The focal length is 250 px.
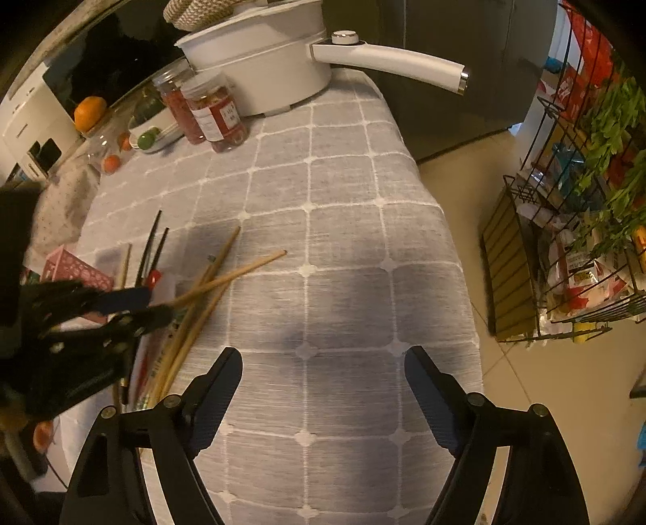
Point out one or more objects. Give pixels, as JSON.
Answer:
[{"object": "white pot", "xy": [263, 73]}, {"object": "wire rack", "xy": [563, 246]}, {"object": "pink perforated basket", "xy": [69, 267]}]

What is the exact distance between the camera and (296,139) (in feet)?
0.929

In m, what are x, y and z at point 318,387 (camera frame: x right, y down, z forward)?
(-0.005, 0.080, 0.181)

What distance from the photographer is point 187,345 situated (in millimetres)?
203

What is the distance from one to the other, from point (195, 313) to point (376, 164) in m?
0.245

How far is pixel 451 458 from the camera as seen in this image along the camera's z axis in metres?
0.141

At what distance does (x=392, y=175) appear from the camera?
0.242m

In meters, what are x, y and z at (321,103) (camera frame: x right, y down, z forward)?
(-0.005, -0.278, 0.309)

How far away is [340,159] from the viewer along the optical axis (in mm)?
259

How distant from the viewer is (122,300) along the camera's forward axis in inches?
5.38

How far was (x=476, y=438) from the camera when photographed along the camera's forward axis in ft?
0.170

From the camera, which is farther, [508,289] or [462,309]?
[508,289]

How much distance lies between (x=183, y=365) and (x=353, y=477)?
0.179m

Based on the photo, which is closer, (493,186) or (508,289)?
(508,289)

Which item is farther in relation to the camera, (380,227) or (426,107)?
(426,107)

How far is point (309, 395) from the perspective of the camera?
17.9cm

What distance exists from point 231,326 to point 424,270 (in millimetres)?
175

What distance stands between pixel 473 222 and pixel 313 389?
60.4 cm
